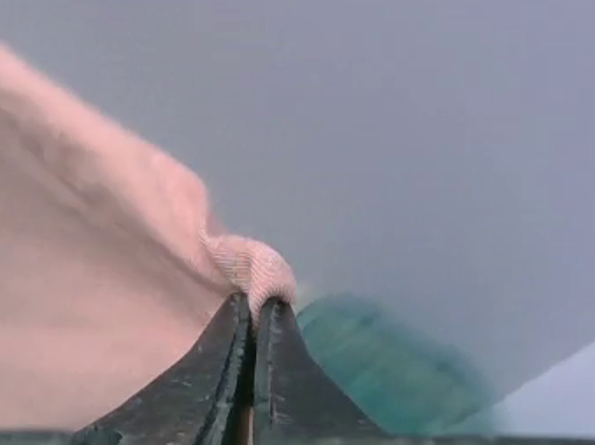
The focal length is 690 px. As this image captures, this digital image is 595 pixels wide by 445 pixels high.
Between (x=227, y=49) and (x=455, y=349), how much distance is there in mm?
425

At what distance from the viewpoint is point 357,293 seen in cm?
80.6

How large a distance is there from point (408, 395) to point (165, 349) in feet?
1.84

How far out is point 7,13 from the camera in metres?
0.72

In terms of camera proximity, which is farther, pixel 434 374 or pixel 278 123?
pixel 434 374

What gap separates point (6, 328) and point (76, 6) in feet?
1.61

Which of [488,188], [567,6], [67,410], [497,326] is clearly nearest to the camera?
[67,410]

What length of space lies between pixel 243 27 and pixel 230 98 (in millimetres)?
83

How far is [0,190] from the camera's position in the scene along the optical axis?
270 millimetres

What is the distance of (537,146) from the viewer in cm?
58.9

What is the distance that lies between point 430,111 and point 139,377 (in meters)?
0.41

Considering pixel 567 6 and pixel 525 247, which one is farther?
pixel 525 247

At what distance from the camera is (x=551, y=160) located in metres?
0.59

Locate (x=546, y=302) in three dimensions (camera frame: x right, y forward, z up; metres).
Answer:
(0.251, 0.700, -0.080)

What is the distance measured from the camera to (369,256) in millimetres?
756

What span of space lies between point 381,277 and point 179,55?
0.32 m

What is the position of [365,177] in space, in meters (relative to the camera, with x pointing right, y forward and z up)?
(0.067, 0.684, 0.044)

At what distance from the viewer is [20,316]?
0.27m

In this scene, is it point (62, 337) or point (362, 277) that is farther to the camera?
point (362, 277)

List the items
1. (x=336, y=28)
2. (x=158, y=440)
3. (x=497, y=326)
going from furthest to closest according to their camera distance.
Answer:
(x=497, y=326) > (x=336, y=28) > (x=158, y=440)

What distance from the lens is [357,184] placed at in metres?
0.70

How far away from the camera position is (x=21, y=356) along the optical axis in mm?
271

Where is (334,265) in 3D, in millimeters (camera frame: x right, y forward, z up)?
(41, 787, -49)
